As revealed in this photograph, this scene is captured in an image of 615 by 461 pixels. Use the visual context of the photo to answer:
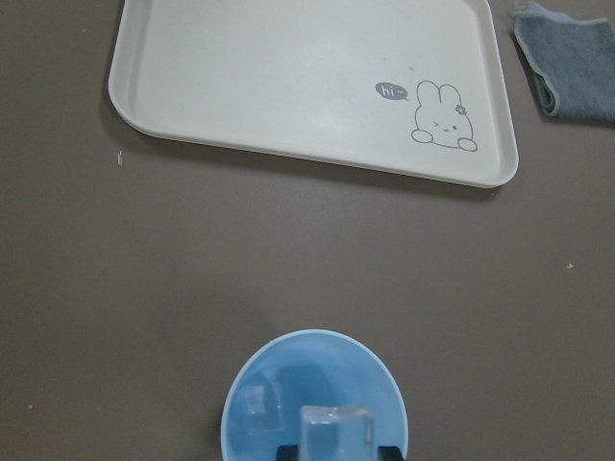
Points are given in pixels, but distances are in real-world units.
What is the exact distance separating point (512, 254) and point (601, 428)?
0.436 ft

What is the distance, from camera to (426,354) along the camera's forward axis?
0.291 m

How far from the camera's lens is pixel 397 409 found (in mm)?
189

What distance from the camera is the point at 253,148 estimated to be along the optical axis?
29.9 centimetres

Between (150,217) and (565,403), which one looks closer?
(150,217)

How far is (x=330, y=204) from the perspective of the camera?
30.9 centimetres

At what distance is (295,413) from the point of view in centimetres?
24.3

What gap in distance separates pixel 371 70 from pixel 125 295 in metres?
0.252

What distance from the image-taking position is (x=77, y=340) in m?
0.237

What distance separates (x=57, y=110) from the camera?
276 mm

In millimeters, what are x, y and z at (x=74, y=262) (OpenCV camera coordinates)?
(-130, 17, 250)

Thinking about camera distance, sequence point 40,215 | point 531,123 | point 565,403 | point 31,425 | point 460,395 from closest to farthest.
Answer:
point 31,425, point 40,215, point 460,395, point 565,403, point 531,123

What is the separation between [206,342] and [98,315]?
2.36 inches

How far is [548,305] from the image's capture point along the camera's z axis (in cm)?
33.3

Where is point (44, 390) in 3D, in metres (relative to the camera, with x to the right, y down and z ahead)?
(-0.133, 0.080, 0.225)

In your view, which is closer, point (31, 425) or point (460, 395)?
point (31, 425)

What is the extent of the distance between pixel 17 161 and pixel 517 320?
1.120ft

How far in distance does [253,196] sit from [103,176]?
92 millimetres

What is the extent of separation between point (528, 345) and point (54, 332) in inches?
11.91

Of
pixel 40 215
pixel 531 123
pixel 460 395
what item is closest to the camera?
pixel 40 215

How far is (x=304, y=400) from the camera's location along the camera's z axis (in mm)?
243

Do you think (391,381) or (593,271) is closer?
(391,381)

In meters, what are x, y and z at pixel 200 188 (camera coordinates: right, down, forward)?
(-0.069, -0.028, 0.286)
